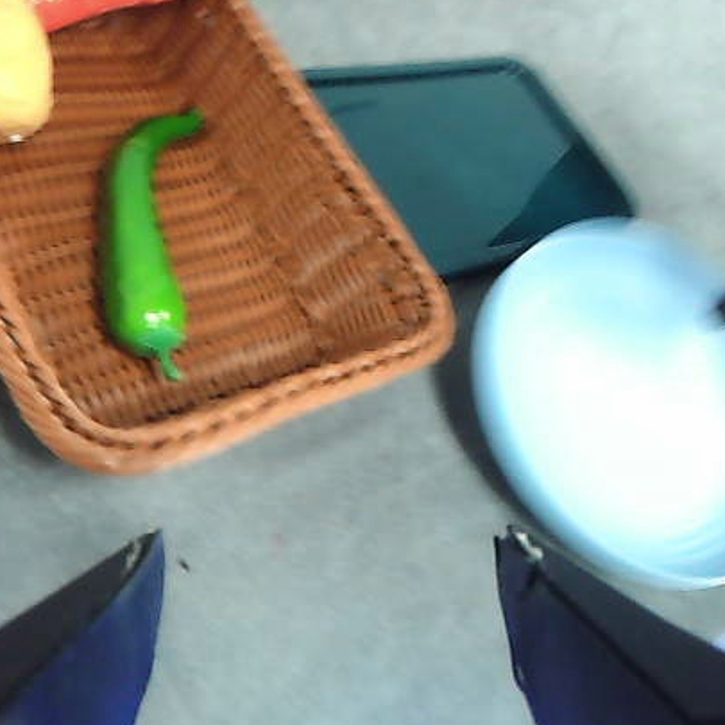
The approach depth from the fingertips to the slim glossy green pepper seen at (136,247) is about 22.7 cm.
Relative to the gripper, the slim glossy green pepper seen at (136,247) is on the left.
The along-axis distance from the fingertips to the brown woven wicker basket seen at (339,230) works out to 27.8 cm.
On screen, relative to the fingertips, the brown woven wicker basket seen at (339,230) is higher.
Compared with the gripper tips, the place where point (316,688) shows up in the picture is lower.
